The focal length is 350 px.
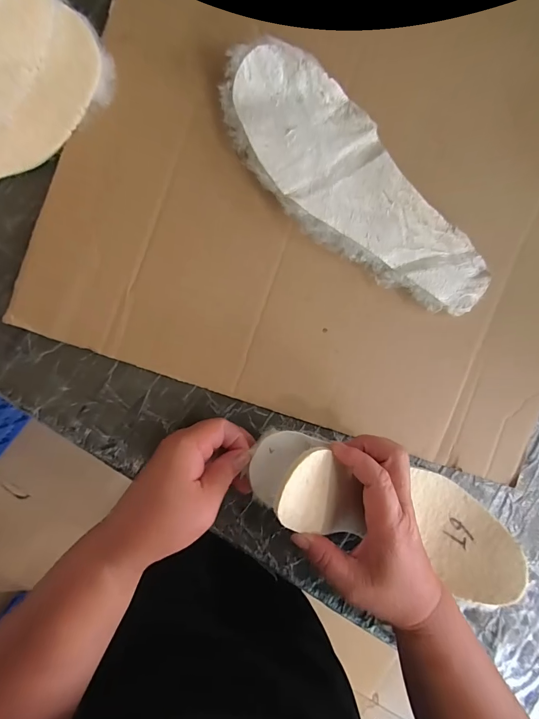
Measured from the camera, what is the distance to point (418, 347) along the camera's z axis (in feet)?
1.11

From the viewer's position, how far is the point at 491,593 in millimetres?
318

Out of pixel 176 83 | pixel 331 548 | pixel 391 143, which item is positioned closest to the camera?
pixel 331 548

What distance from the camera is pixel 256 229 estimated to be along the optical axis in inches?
12.27

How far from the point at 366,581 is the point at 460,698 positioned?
0.368ft

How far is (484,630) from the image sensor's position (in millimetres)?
358

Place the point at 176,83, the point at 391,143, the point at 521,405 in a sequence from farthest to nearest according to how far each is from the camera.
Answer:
the point at 521,405, the point at 391,143, the point at 176,83

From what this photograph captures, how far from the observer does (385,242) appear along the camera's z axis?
0.31m

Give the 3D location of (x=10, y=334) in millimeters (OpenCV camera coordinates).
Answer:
(-219, -21, 296)

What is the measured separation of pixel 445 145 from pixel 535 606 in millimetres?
473

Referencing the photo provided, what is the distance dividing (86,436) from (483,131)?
45.2 centimetres

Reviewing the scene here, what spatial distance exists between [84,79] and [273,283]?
0.710 feet

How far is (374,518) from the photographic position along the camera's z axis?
250 millimetres

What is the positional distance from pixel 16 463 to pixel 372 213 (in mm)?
1204

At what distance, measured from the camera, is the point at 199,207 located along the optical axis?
0.31 metres

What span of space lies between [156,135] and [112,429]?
0.25 m

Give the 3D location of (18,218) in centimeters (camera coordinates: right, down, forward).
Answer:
(-21.1, -11.9, 29.5)

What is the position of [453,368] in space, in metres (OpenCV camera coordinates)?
(0.181, 0.009, 0.345)

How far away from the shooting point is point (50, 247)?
292 millimetres

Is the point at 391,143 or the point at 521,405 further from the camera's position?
the point at 521,405

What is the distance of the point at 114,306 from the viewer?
30.3 cm

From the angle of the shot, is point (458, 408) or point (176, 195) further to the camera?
point (458, 408)

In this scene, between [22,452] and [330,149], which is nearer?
[330,149]
